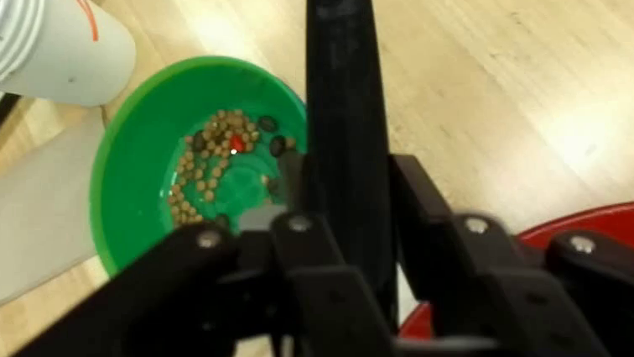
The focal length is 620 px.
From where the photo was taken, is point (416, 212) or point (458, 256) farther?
point (416, 212)

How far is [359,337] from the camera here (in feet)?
0.29

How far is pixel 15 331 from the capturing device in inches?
14.47

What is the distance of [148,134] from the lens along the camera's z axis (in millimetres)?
306

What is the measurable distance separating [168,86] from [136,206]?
2.53 inches

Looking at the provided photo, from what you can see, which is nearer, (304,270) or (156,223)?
(304,270)

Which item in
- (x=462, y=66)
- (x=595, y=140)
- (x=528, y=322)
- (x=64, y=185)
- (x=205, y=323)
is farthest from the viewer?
(x=64, y=185)

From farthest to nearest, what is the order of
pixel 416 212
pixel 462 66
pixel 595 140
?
pixel 462 66
pixel 595 140
pixel 416 212

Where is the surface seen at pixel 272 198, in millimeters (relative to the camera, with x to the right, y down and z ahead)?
(-22, 10, 300)

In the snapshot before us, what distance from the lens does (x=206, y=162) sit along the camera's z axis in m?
0.32

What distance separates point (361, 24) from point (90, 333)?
11.6cm

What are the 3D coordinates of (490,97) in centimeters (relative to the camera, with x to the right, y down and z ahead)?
(7.6, -3.6, 28.4)

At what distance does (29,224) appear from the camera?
1.211 feet

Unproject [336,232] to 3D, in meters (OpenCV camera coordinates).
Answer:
(0.004, 0.013, 0.151)

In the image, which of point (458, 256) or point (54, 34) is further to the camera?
point (54, 34)

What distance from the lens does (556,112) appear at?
0.27 meters

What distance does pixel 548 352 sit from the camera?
90 mm

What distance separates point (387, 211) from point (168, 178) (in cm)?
19.3

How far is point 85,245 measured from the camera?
352 millimetres

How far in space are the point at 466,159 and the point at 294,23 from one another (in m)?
0.11

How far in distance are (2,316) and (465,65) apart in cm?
31.0

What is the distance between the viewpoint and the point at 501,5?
286 millimetres

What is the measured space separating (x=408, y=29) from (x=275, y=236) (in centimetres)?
20.3
